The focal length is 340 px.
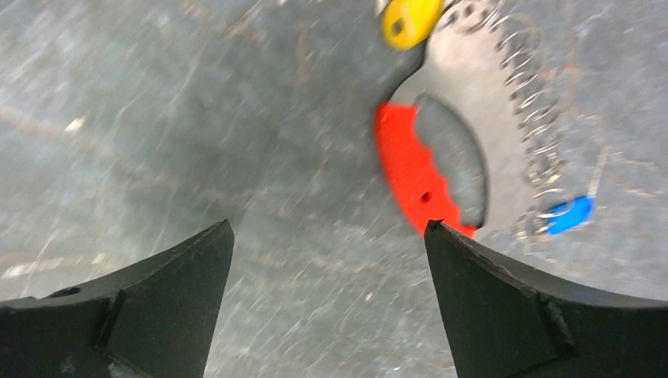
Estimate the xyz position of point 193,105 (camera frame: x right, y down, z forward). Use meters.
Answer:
(-0.054, -0.033, 0.132)

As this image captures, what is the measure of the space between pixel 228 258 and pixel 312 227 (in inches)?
1.84

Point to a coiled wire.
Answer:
[536, 118]

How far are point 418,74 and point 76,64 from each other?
0.448 feet

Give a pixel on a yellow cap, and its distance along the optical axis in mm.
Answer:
[410,19], 146 mm

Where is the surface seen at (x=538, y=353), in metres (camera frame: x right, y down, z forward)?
(0.042, 0.033, 0.069)

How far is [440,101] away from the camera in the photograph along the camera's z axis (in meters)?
0.172

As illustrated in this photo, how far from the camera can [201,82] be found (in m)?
0.130

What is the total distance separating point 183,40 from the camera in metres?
0.122

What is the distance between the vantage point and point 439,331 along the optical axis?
0.247 meters

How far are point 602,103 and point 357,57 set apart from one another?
177 millimetres

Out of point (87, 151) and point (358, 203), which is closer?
point (87, 151)

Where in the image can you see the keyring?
(410, 168)

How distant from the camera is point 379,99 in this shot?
6.27 inches

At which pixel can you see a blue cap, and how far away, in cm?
(569, 215), 25.2 cm

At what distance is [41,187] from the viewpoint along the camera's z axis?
0.124 m

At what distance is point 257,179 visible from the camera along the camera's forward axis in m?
0.153

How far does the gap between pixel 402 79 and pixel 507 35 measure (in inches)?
2.47

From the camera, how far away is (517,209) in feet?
0.743

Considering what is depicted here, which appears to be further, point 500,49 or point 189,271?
point 500,49

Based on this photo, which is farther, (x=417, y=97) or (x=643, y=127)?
(x=643, y=127)
